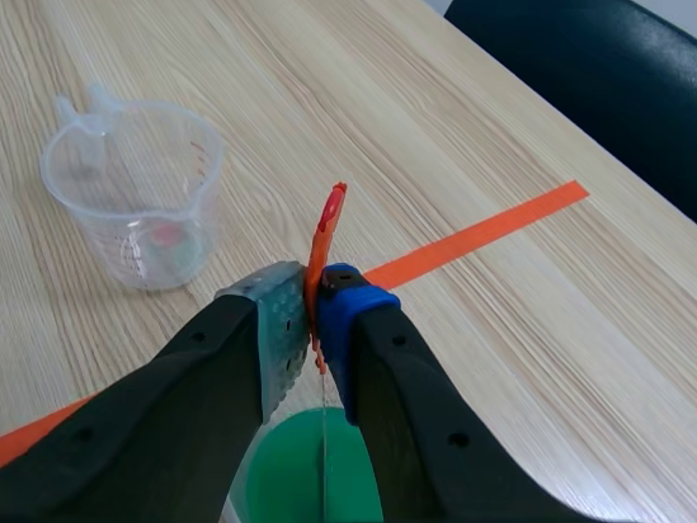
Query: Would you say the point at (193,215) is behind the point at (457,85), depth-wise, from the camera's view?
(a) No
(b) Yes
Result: (a) No
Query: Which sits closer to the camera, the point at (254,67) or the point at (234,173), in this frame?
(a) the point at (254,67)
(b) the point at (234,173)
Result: (b) the point at (234,173)
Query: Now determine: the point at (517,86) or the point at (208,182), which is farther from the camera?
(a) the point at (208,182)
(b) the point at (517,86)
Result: (b) the point at (517,86)
